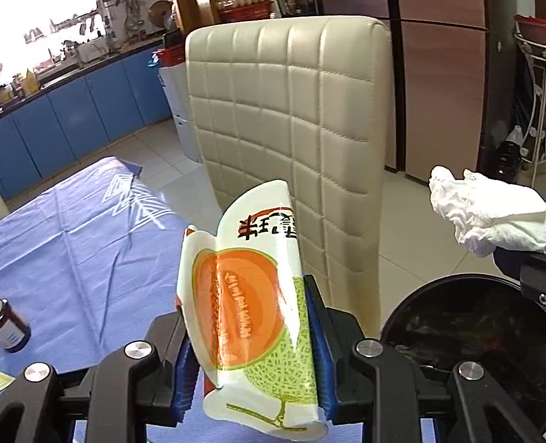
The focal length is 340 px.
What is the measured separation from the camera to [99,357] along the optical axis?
0.884 feet

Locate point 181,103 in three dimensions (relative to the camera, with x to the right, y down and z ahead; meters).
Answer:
(-0.587, -0.759, 2.051)

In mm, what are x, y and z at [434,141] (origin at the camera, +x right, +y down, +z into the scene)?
(740, -353, 1408)

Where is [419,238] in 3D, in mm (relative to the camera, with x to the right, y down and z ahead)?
(613, 76, 1343)

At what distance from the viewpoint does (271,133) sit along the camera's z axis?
47.9 cm

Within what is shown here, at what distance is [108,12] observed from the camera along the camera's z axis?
269.8 centimetres

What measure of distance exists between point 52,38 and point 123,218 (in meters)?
3.285

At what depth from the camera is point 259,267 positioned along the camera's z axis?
0.103 m

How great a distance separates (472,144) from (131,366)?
1.518 metres

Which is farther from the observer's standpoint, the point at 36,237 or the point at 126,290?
the point at 36,237

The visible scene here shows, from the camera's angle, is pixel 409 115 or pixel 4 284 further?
pixel 409 115

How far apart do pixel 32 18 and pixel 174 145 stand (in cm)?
202.6

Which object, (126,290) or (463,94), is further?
(463,94)

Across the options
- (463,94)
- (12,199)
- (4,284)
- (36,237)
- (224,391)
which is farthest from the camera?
(12,199)

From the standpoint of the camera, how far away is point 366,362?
0.240 feet

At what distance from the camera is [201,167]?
7.298 feet

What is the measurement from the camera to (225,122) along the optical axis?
1.805 feet

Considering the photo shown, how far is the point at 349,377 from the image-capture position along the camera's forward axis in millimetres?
73

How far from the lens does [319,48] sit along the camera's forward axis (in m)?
0.339

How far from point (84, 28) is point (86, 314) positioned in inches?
136.53

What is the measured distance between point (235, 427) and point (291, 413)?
167mm

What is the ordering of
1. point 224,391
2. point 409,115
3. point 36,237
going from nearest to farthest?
point 224,391
point 36,237
point 409,115

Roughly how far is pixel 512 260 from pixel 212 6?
6.072 ft
